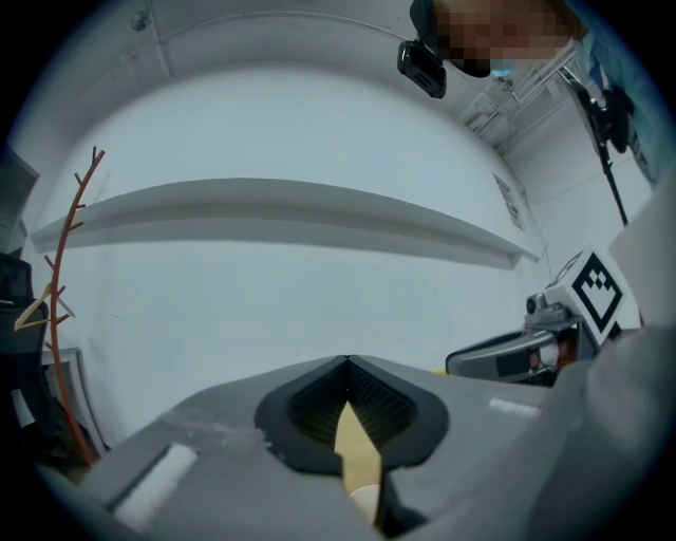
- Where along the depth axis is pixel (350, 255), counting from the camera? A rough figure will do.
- Depth: 0.60m.
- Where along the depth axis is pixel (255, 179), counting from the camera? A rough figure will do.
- Depth: 0.41m.
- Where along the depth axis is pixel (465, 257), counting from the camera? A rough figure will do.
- Depth: 0.78m.
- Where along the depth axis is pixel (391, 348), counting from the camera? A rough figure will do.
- Depth: 0.58m.
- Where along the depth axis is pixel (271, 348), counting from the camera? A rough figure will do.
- Depth: 0.48m.
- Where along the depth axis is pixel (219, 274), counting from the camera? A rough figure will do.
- Depth: 0.47m.
